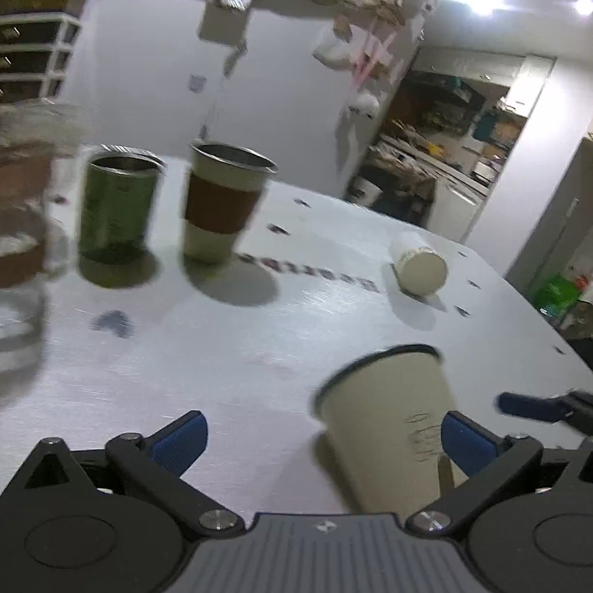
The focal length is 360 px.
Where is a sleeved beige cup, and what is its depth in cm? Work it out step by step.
Location: (418, 266)
Edges: (398, 281), (432, 248)
Size in the image = √((432 - 398)² + (281 - 248)²) = 47 px
Physical size ≈ 6.2 cm
Distance = focal length × physical size / size in the image = 360 × 6.2 / 47 = 47.5 cm
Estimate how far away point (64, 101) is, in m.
0.780
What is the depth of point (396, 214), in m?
1.536
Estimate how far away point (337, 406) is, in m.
0.186
